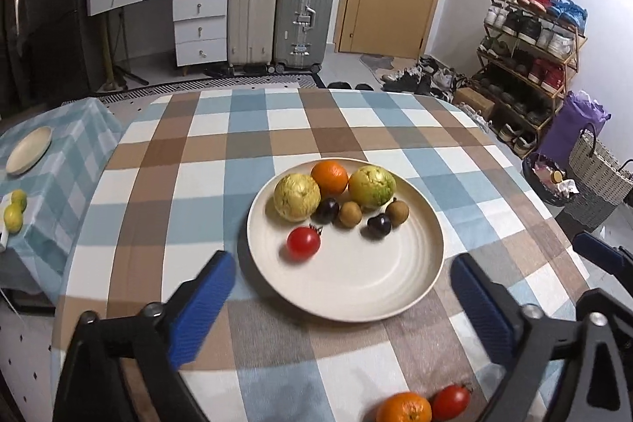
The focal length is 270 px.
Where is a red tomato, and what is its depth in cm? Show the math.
Position in the image: (304, 243)
Edges: (302, 226), (302, 262)
Span in the image = 262 - 226 = 36 px
Real span ≈ 3.8 cm
Distance = focal length * real span / span in the image = 270 * 3.8 / 36 = 28.5 cm
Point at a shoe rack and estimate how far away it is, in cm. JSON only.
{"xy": [529, 52], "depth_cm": 144.2}
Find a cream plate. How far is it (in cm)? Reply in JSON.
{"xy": [350, 297], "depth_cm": 25.6}
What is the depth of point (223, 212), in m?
0.310
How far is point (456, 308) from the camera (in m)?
0.260
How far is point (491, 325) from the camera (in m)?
0.072
